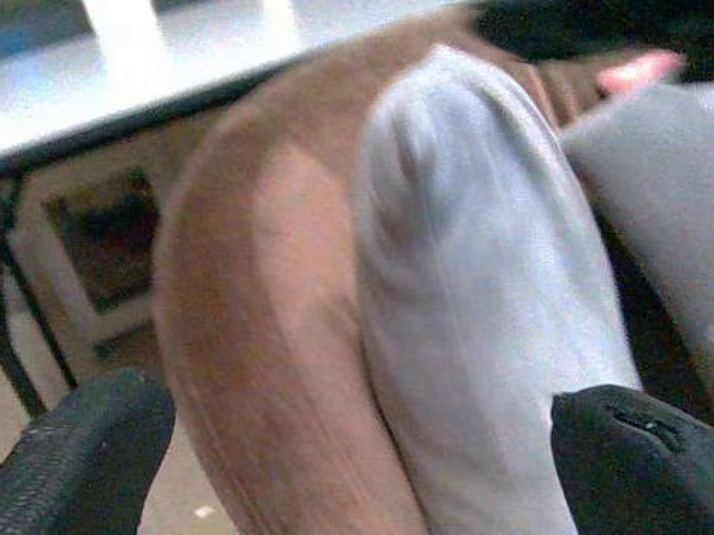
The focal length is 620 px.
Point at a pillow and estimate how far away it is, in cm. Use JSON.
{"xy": [490, 310], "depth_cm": 34.4}
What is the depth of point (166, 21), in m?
1.03
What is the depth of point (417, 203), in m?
0.31
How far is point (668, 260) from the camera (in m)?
0.49
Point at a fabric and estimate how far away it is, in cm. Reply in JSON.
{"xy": [678, 164], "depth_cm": 47.7}
